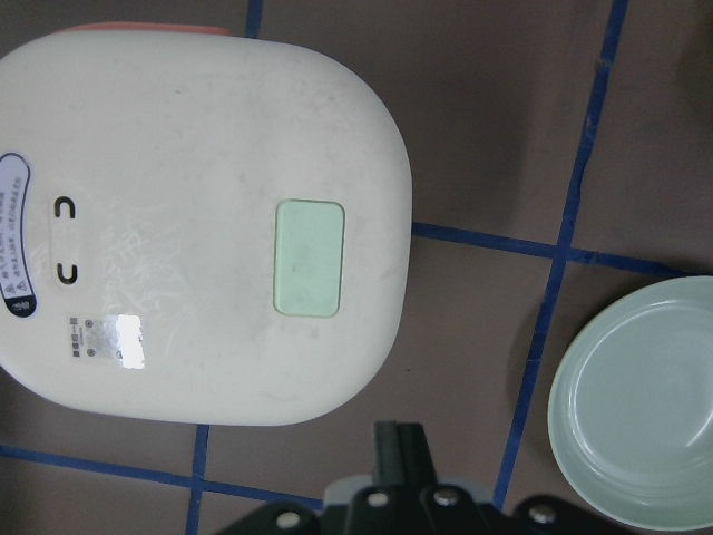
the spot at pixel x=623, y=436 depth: 40cm
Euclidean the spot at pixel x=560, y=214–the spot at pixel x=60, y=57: 32cm
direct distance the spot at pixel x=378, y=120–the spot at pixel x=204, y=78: 7cm
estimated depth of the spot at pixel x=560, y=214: 38cm
